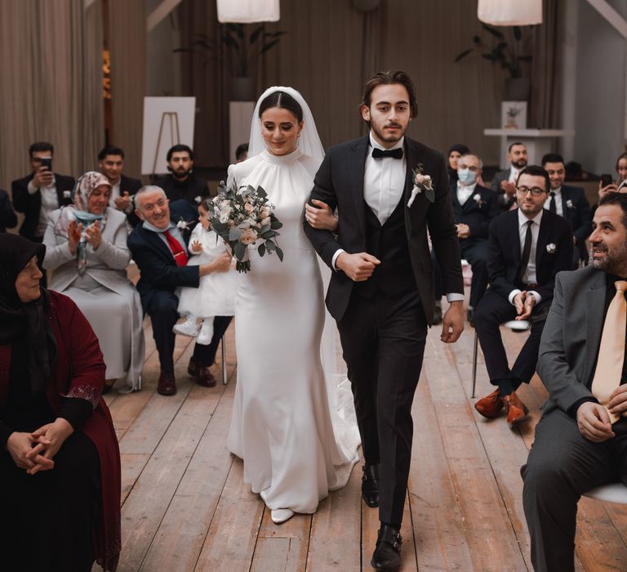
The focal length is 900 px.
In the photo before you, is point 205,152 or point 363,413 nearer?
point 363,413

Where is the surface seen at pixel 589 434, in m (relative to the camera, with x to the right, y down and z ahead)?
(0.88, 0.47, 2.85)

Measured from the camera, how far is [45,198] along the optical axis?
264 inches

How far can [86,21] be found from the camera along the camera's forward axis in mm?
8914

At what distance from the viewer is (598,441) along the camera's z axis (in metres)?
2.85

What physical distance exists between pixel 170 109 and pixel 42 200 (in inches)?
94.8

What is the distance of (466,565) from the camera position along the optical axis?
127 inches

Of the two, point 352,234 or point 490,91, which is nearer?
point 352,234

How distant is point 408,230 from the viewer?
3.23m

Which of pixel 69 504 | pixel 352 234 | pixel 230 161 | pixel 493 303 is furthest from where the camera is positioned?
pixel 230 161

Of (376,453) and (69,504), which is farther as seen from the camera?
(376,453)

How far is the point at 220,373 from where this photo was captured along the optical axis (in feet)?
18.8

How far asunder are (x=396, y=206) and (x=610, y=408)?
1018 millimetres

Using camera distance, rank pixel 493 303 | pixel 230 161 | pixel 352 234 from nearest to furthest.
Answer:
1. pixel 352 234
2. pixel 493 303
3. pixel 230 161

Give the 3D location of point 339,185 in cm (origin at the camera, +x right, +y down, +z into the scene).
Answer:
(10, -37, 334)

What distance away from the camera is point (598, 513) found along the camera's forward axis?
3641 millimetres

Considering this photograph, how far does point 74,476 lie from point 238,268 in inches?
44.8

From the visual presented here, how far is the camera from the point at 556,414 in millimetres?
3064

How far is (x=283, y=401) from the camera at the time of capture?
3.71 m

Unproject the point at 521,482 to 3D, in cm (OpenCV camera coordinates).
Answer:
(92, 87, 396)

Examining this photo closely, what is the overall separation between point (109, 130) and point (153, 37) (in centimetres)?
374

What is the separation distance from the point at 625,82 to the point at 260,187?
29.2 ft

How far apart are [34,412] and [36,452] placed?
0.25 meters
